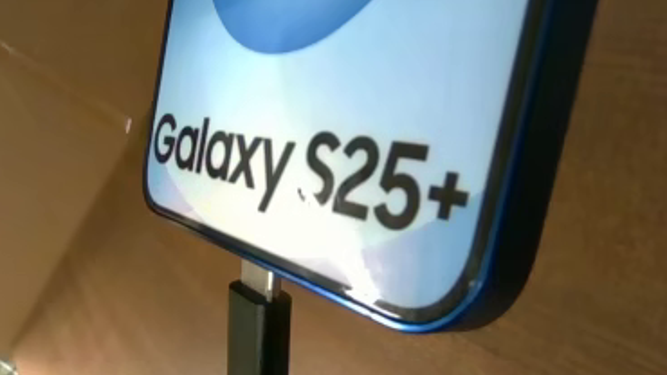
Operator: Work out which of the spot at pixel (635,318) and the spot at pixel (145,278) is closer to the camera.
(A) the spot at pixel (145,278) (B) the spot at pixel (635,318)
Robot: B
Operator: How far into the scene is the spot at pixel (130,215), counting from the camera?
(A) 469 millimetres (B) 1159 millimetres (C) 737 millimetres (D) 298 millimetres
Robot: C
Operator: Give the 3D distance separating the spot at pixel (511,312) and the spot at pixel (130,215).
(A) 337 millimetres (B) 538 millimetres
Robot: B
